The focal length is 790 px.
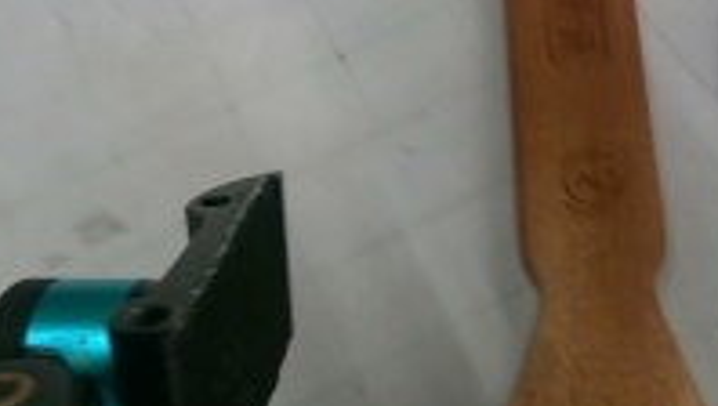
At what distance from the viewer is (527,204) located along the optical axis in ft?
0.429

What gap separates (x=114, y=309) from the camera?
7.1cm

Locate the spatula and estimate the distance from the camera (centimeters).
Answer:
(592, 215), 12.6 centimeters

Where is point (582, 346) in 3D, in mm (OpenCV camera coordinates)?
(35, 22, 120)

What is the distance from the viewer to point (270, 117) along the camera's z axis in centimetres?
15.2

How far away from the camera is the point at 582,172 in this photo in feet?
0.423

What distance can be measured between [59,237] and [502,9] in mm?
94

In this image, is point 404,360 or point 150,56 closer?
point 404,360

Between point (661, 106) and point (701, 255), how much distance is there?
0.095 ft

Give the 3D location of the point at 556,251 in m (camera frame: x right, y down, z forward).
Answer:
(0.032, 0.008, 0.126)

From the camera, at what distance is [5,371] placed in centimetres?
6.9

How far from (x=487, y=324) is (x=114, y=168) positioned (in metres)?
0.076

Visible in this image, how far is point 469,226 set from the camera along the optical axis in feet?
0.450

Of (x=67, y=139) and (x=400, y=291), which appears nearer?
(x=400, y=291)

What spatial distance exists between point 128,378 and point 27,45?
121mm

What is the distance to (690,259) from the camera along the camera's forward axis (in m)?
0.129

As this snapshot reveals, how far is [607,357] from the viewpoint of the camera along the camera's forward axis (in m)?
0.118
